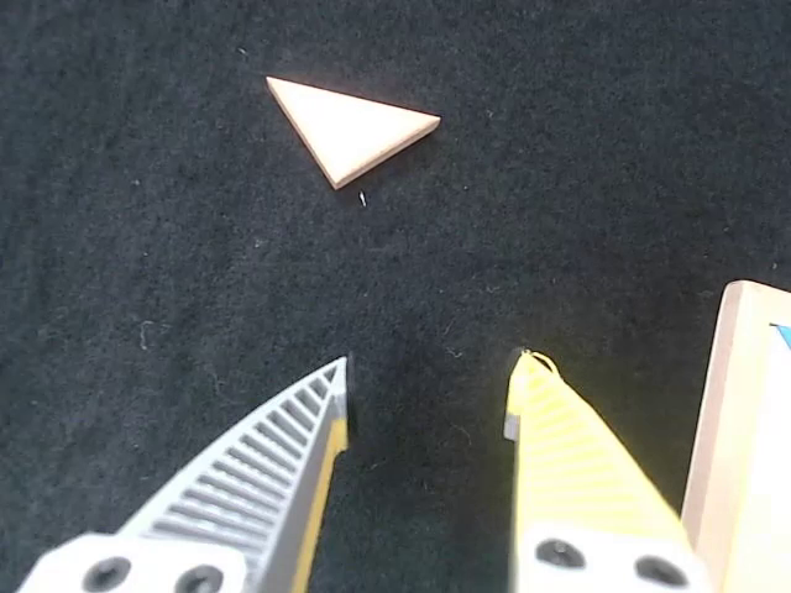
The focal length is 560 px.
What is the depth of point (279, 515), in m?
0.085
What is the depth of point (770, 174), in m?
0.170
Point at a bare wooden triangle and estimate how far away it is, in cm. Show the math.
Pixel: (352, 124)
Edge pixels: (332, 186), (354, 96)
Span in pixels = sqrt((354 - 332)^2 + (186 - 96)^2) = 93 px
True span ≈ 2.6 cm
Depth = focal length * true span / span in pixels = 560 * 2.6 / 93 = 15.7 cm
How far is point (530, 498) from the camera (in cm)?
9.0
